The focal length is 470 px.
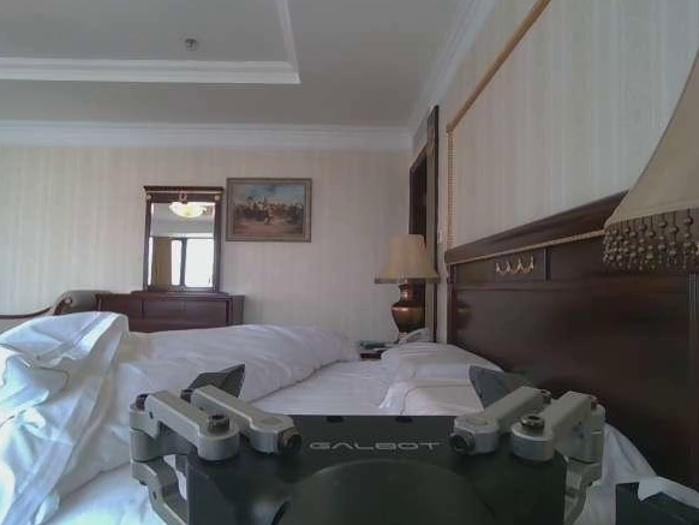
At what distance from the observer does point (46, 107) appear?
381.8 cm

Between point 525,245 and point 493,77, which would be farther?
point 493,77

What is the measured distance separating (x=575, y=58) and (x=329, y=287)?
309.1 centimetres

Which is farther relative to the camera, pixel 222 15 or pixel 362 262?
pixel 362 262

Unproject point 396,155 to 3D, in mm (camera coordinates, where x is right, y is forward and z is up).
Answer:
(432, 4327, 976)

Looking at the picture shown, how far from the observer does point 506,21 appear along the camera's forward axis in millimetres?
1943

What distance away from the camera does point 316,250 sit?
4.254 m

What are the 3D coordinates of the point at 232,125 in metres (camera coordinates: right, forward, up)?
(-1.059, 4.243, 1.240)

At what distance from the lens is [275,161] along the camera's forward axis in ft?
14.059

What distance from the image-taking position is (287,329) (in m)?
1.889

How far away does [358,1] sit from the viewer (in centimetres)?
247.0

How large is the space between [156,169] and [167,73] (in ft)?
3.723

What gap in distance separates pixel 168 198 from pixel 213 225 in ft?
1.537

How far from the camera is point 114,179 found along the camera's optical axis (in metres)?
4.216

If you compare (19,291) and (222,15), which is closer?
(222,15)

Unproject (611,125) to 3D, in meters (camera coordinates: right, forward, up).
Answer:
(0.652, 1.184, 0.341)

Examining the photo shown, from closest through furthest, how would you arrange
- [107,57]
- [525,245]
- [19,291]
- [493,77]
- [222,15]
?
[525,245] < [493,77] < [222,15] < [107,57] < [19,291]

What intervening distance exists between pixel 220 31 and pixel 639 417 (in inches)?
117.19

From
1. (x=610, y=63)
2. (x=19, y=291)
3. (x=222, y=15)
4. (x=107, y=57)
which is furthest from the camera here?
(x=19, y=291)

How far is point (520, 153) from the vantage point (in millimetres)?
1765

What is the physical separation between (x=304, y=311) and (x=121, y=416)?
3219 millimetres

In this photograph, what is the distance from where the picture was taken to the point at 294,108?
3873 mm

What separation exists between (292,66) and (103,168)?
2101 mm
